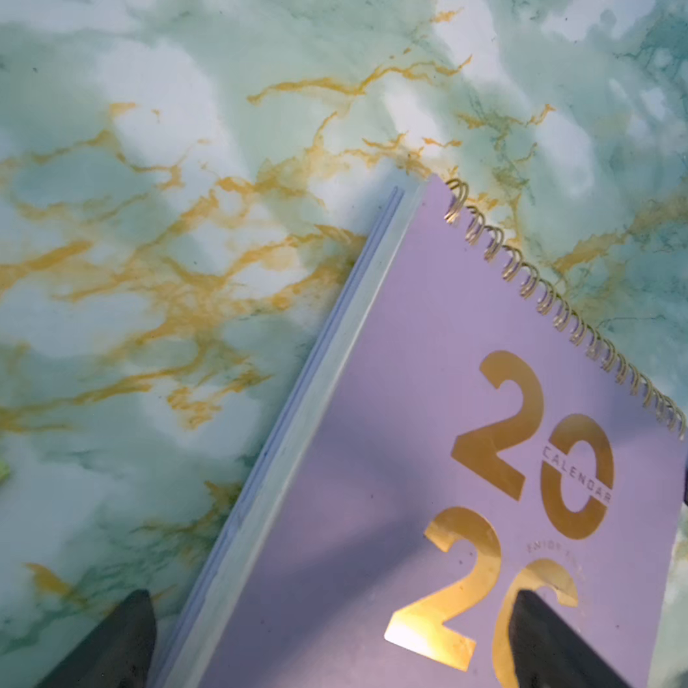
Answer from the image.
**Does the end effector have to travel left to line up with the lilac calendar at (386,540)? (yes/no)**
No

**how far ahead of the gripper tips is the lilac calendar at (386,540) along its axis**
That'd be 0.7 in.

